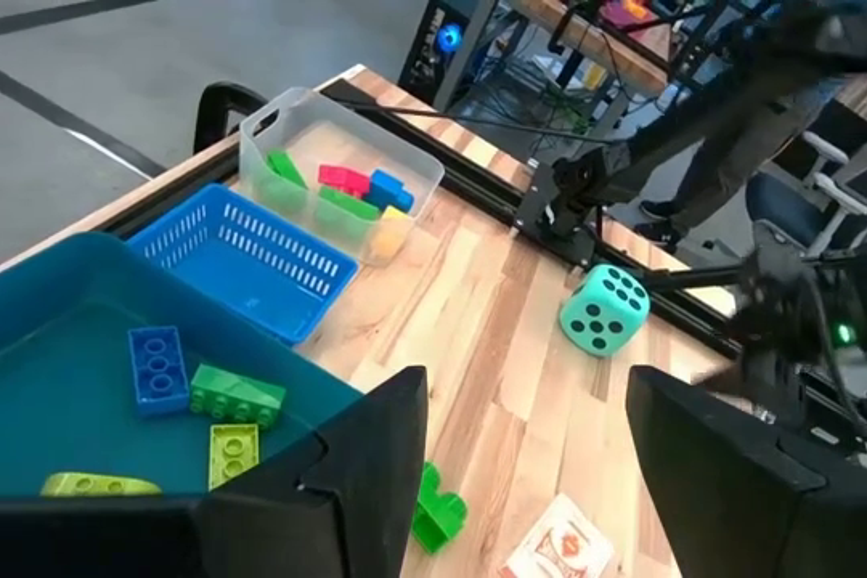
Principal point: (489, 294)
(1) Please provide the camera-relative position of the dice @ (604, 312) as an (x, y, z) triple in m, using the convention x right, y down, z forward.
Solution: (0.133, 0.021, 0.597)
